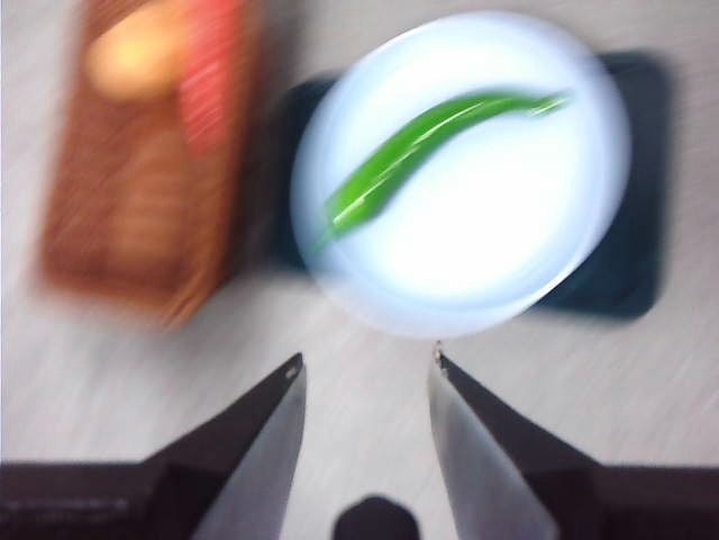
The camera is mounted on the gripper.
true distance the surface at [402, 239] to the surface at [358, 150] (meters):
0.068
camera-to-surface at [657, 423] distance (meters):
0.272
the surface at [402, 239] vs the surface at [685, 433] nearer:
surface at [685, 433]
range the surface at [543, 115] to the surface at [135, 387] (meters):
0.389
the surface at [695, 464] depth from viewpoint (meters):
0.263
z offset the surface at [135, 387] from the surface at [543, 115] (meters):
0.137
the surface at [358, 150] distance from viewpoint (meters):
0.345
direct distance the surface at [685, 433]–the surface at [657, 423] (meters):
0.014
